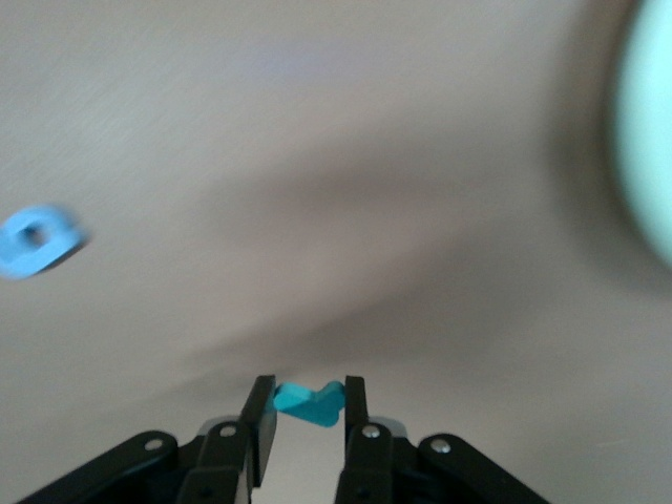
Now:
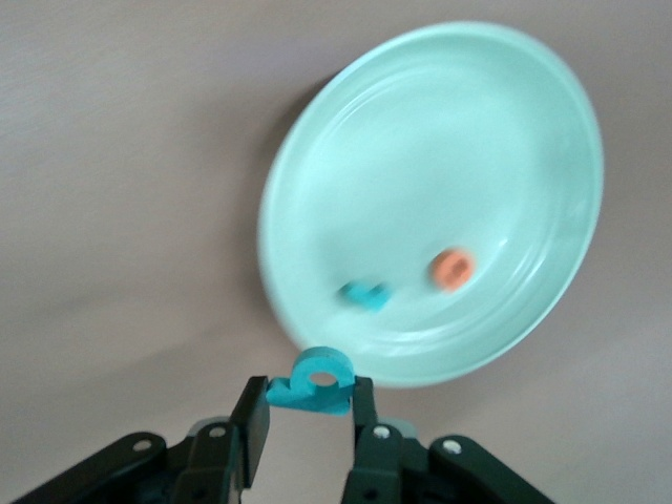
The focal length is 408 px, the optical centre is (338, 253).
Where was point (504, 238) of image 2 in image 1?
out of view
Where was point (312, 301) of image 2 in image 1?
[639, 174]
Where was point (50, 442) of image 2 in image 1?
[312, 343]
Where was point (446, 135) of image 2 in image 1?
out of view
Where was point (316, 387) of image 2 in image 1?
moved
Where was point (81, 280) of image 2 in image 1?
[384, 135]
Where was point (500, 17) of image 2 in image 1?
out of view
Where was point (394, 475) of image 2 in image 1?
on the gripper
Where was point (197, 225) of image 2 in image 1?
[515, 76]
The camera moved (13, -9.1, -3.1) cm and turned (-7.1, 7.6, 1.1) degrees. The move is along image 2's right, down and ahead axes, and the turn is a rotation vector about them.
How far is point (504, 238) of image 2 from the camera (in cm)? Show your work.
Same point in image 1: out of view, so can't triangulate
Estimated depth ≈ 25.7 cm
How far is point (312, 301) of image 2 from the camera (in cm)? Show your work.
Same point in image 1: (639, 174)
Lens distortion: small
Without the rotation = (639, 174) rotated by (7.1, -7.6, -1.1) degrees = (568, 124)
Disparity in x = 568 - 312 = 256 px
Pixels from centre = 568 - 338 = 230 px
Depth = (focal length * move right - pixels from centre * move ahead) / disparity = (408 * 13 - 230 * (-3.1)) / 256 = (5304 - (-713)) / 256 = 6017 / 256 = 23.5 cm
